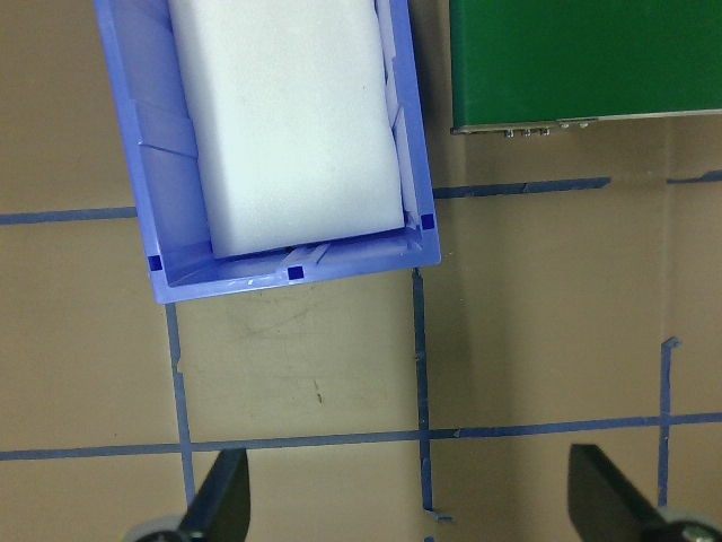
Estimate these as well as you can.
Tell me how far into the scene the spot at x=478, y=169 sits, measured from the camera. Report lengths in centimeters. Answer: That's 48 centimeters.
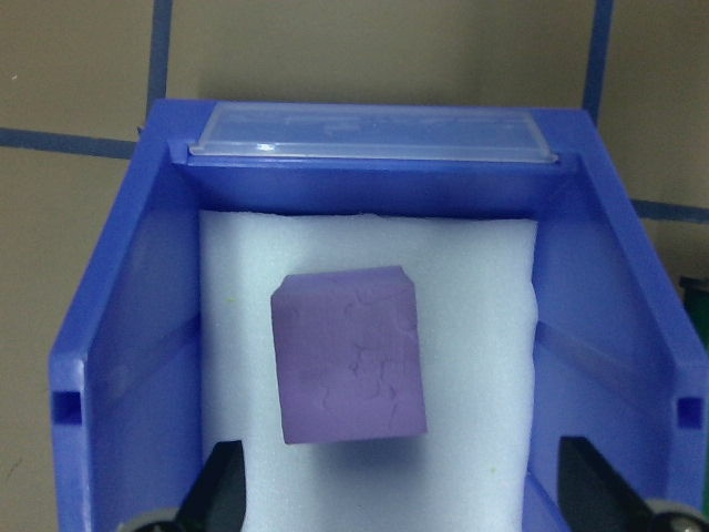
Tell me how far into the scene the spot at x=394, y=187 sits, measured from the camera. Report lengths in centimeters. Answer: That's 23 centimeters.
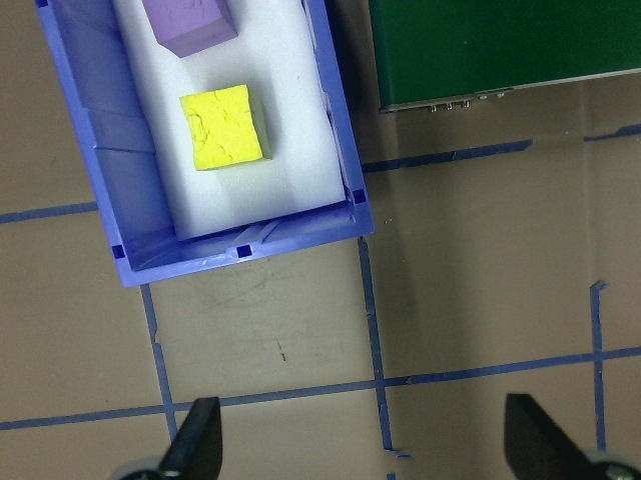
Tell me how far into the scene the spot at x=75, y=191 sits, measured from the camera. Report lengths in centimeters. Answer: That's 49 centimeters.
